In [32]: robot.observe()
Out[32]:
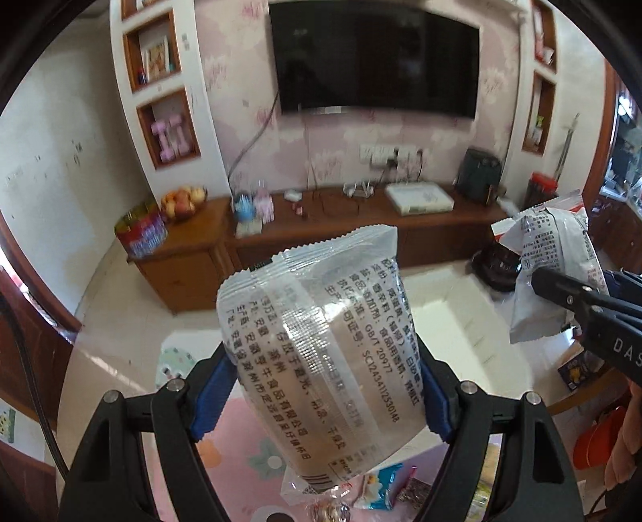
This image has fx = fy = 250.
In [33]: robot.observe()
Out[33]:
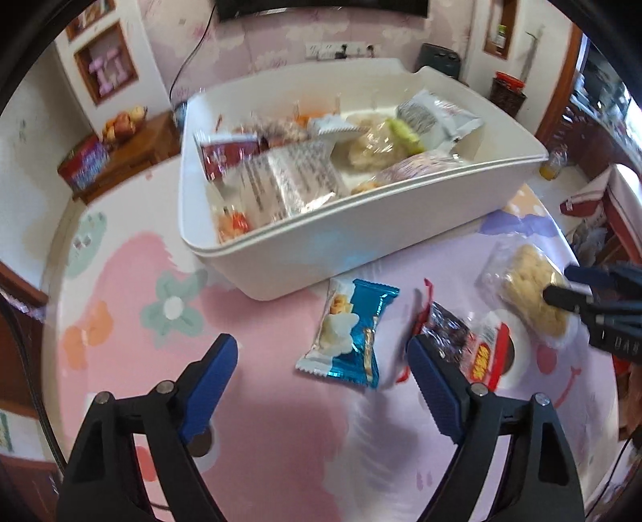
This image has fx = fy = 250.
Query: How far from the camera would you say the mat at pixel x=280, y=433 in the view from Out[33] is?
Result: 5.4 in
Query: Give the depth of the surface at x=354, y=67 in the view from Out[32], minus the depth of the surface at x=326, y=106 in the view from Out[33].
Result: 22.1 in
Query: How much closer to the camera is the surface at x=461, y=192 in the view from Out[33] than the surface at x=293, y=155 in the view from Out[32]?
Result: 42.7 in
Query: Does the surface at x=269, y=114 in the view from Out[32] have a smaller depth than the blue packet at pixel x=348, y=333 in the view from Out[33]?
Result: no
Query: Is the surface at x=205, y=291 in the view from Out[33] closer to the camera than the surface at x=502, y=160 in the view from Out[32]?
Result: yes
